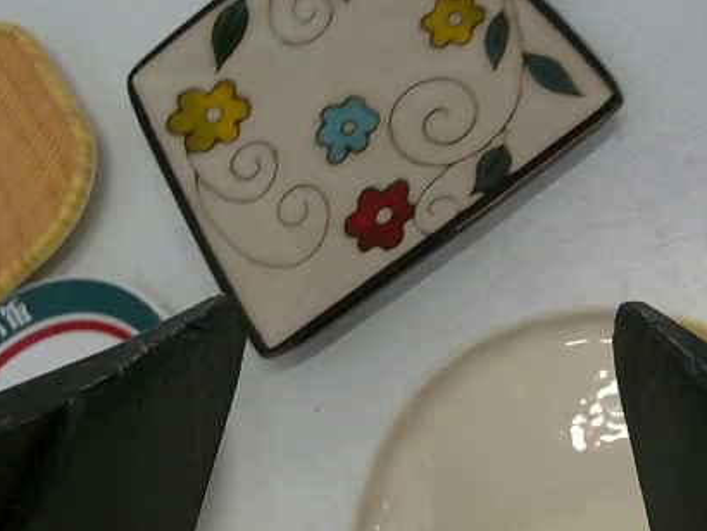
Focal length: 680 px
1. Distance between end-effector fingertips and the round cream plate at (x=502, y=530)? Reply in plain English.
Estimated at 171 millimetres.
